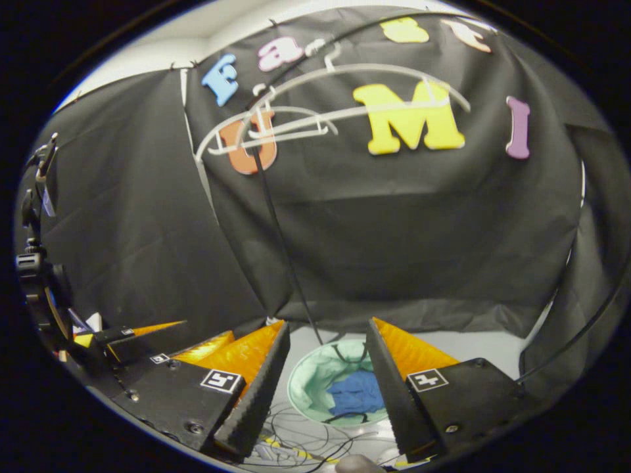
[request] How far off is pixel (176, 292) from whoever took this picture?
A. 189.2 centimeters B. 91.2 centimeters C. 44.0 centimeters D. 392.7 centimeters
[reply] B.
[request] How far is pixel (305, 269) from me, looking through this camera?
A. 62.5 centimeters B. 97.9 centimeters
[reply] B.
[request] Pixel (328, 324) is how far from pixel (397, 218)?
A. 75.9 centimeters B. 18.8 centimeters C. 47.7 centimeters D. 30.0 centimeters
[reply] A.
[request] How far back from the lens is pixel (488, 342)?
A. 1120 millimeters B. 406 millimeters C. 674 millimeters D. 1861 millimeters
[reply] C.
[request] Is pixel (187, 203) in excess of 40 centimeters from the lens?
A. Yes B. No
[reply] A.
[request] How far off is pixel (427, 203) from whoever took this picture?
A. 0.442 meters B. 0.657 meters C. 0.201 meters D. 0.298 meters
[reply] B.
